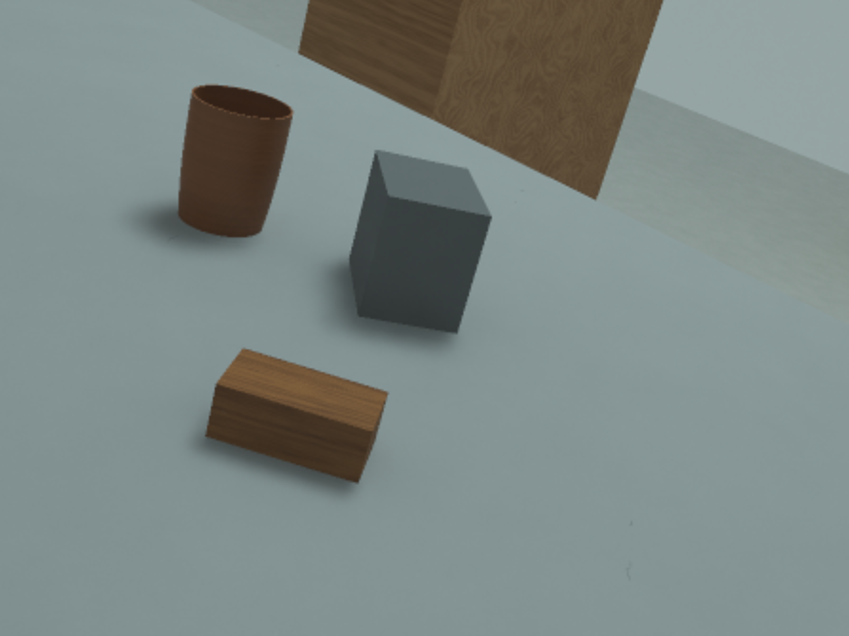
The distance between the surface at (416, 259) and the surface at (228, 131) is 111mm.
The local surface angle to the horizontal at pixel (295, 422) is 90 deg.
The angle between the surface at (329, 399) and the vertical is 90 deg.
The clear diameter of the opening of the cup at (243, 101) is 48mm.
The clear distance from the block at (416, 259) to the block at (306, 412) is 100mm.
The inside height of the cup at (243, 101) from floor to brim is 60mm.
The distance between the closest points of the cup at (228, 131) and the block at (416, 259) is 44mm.
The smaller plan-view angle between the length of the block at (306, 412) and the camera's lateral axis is 9 deg.
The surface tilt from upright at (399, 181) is 90 deg.
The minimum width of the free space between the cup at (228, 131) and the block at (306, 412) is 152mm.
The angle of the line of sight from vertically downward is 66 deg.
